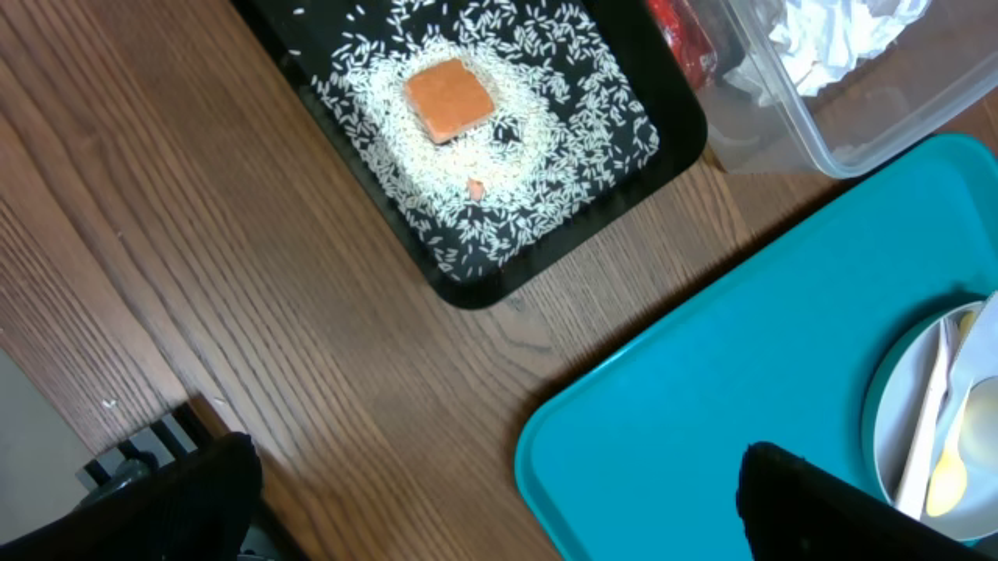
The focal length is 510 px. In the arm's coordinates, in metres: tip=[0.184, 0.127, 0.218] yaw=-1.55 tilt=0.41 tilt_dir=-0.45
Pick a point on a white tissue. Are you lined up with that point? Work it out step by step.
White tissue: at (830, 33)
Going straight down, the gripper lands at: (429, 301)
Gap right in the picture ≈ 0.230 m
Gap up in the picture ≈ 0.161 m
Picture right, in the arm's axes = (cos(yaw), sin(yaw)) = (cos(-1.55), sin(-1.55)) = (0.021, -1.000)
Picture up, in the arm's axes = (-sin(yaw), cos(yaw)) = (1.000, 0.021)
Move = gap right × picture right + gap up × picture up = 0.230 × (0.021, -1.000) + 0.161 × (1.000, 0.021) = (0.166, -0.227) m
Goal = tip + move = (0.184, 0.127) + (0.166, -0.227) = (0.350, -0.100) m
Length of the move = √(0.166² + (-0.227)²) = 0.281 m
Lined up (within 0.02 m)? 0.281 ≥ 0.02, so no
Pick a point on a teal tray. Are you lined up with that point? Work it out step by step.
Teal tray: at (746, 371)
Going straight down, the gripper lands at: (429, 301)
Gap right in the picture ≈ 0.222 m
Gap up in the picture ≈ -0.054 m
Picture right, in the arm's axes = (cos(yaw), sin(yaw)) = (cos(-1.55), sin(-1.55)) = (0.021, -1.000)
Picture up, in the arm's axes = (-sin(yaw), cos(yaw)) = (1.000, 0.021)
Move = gap right × picture right + gap up × picture up = 0.222 × (0.021, -1.000) + (-0.054) × (1.000, 0.021) = (-0.049, -0.223) m
Goal = tip + move = (0.184, 0.127) + (-0.049, -0.223) = (0.135, -0.096) m
Length of the move = √((-0.049)² + (-0.223)²) = 0.228 m
Lined up (within 0.02 m)? 0.228 ≥ 0.02, so no
